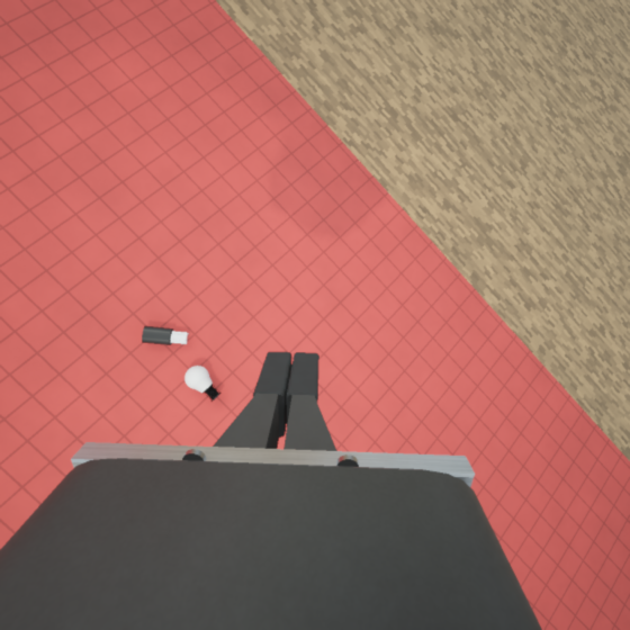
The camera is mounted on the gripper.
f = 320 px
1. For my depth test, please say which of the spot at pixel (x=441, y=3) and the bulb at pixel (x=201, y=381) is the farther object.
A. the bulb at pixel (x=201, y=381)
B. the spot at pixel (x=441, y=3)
B
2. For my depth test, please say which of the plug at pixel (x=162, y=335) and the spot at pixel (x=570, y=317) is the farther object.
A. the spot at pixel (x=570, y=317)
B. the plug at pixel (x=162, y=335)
A
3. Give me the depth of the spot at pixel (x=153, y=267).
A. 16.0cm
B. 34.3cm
B
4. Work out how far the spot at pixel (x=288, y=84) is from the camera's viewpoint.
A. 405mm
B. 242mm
A
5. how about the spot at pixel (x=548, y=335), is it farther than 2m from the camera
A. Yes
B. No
B
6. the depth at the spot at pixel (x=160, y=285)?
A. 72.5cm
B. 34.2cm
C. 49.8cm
B
